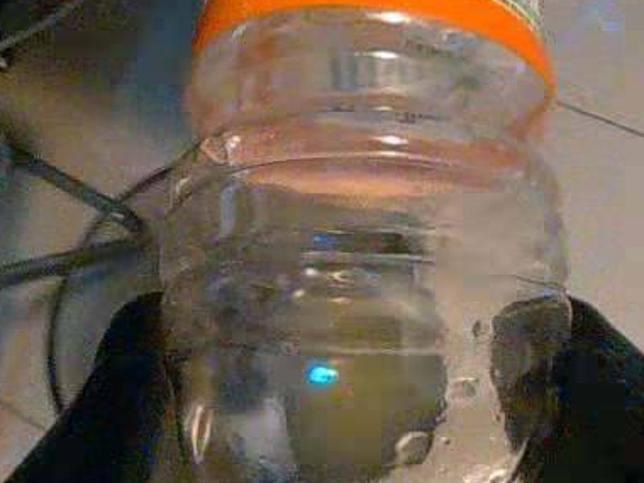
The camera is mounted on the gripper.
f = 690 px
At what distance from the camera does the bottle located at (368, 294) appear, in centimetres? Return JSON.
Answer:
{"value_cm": 7.2}
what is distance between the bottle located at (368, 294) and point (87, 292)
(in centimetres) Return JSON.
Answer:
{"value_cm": 72.0}
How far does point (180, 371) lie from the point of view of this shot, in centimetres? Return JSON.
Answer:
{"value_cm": 7.8}
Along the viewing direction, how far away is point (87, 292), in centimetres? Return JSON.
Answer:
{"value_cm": 74.1}
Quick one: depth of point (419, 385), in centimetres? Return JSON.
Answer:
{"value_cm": 7.1}
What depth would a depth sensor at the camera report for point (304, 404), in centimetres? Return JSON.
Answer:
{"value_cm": 7.1}
